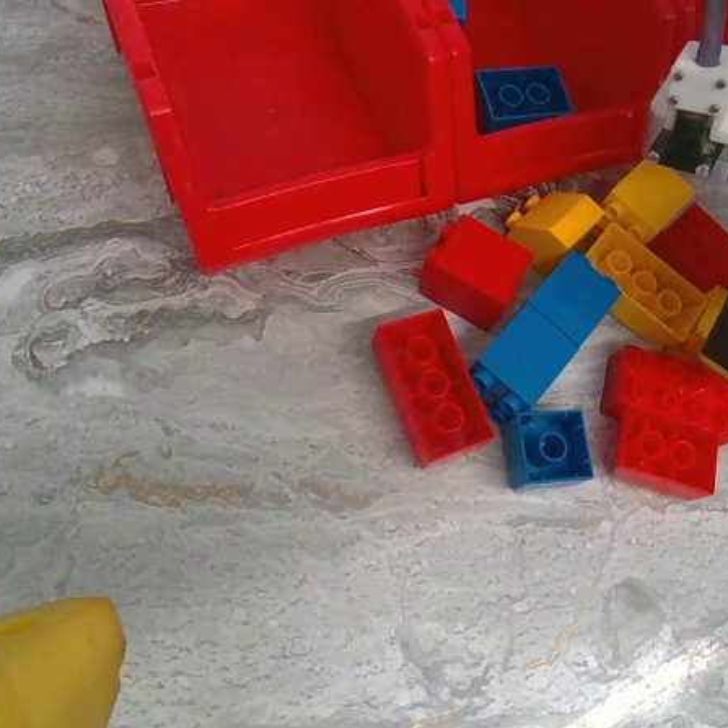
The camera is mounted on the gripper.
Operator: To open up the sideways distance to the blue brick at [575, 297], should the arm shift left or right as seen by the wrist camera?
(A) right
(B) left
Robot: (B)
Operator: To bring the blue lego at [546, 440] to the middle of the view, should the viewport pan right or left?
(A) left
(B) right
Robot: (B)
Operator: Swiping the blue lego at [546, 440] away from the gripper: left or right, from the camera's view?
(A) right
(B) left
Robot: (A)
